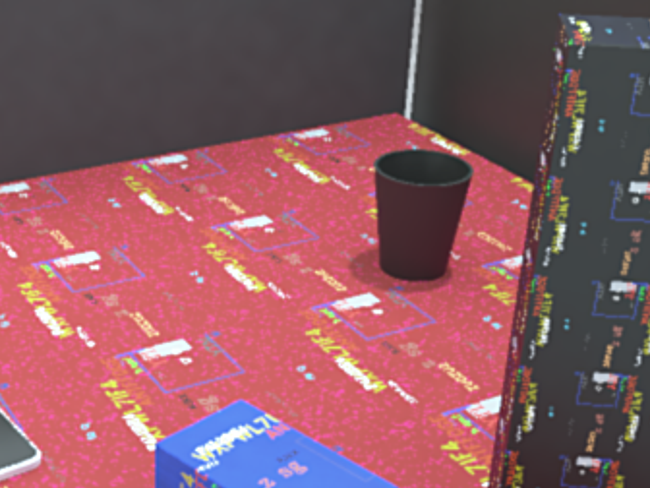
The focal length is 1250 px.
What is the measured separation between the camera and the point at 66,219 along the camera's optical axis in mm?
1136

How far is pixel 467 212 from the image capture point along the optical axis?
3.933 ft

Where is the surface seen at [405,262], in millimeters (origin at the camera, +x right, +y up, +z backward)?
(66, -16, -1052)

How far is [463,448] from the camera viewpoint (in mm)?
842

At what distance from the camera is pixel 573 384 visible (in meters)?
0.68

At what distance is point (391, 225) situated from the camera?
1.04 meters

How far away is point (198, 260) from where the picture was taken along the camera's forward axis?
3.526 feet

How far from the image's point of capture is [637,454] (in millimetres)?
692

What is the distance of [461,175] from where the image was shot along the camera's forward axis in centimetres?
106.5

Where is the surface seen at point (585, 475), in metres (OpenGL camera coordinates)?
(0.142, -0.127, -0.700)

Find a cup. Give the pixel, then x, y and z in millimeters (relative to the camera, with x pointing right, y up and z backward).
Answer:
(418,212), at (75, 25, -1024)
